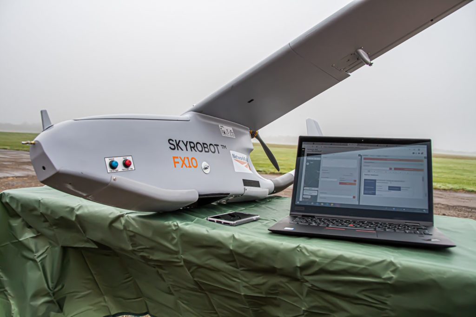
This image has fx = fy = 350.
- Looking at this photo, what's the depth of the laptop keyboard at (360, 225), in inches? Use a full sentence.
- From the viewpoint of this photo, the laptop keyboard at (360, 225) is 29.9 inches away.
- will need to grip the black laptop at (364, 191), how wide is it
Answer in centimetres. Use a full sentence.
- The black laptop at (364, 191) is roughly 32.7 centimetres across.
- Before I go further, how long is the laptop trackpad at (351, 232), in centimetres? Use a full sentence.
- Tip to tip, the laptop trackpad at (351, 232) measures about 10.7 centimetres.
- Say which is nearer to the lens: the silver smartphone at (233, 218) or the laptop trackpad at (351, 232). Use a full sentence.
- Of the silver smartphone at (233, 218) and the laptop trackpad at (351, 232), nearest the camera position is the laptop trackpad.
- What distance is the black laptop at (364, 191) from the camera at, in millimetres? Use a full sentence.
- The black laptop at (364, 191) appears at a camera distance of 820 millimetres.
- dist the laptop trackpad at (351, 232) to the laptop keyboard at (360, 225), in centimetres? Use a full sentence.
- Taking depth into account, the laptop trackpad at (351, 232) and the laptop keyboard at (360, 225) are 6.2 centimetres apart.
